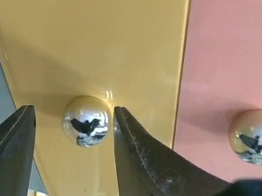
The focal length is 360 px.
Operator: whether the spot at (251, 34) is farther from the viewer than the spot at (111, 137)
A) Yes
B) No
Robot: B)
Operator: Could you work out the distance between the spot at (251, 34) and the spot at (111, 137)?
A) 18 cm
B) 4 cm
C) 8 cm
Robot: C)
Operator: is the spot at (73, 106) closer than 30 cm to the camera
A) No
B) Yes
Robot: B)
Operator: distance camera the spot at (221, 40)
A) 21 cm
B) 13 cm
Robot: B)
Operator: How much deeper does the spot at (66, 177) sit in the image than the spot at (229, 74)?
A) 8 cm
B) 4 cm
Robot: A)
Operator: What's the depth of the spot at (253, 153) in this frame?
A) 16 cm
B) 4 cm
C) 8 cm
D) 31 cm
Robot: A)
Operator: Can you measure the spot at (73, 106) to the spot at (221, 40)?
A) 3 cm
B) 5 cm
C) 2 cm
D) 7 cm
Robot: D)
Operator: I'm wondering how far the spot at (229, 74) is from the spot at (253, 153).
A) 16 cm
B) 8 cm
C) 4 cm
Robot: C)
